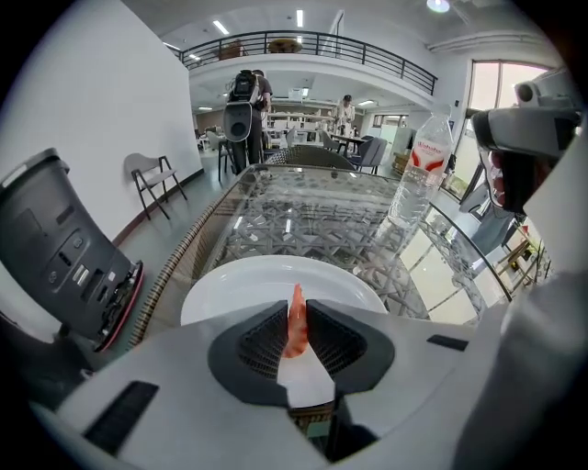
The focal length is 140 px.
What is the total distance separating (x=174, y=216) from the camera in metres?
1.256

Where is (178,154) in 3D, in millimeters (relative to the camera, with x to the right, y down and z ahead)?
(-1793, -1242, 1605)

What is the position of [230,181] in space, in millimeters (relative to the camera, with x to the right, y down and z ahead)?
(-991, -824, 1961)

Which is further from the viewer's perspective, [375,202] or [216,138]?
[216,138]

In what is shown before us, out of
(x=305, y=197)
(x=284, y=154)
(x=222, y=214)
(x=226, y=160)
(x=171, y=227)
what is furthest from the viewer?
(x=226, y=160)

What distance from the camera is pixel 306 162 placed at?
785 millimetres

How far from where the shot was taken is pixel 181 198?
1.545m

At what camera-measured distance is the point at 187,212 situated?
132.5cm

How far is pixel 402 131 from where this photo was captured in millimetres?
3555

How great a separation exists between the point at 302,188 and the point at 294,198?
56mm

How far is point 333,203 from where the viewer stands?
306 millimetres

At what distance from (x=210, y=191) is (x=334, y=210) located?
6.424 ft

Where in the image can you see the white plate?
(247,287)

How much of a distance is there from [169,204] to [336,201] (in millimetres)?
2085

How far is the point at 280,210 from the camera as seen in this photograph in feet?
0.906

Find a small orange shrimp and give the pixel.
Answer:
(296, 322)

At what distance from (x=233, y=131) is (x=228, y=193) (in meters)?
1.286

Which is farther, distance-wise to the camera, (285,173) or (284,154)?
(284,154)

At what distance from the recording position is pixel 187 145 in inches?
69.14
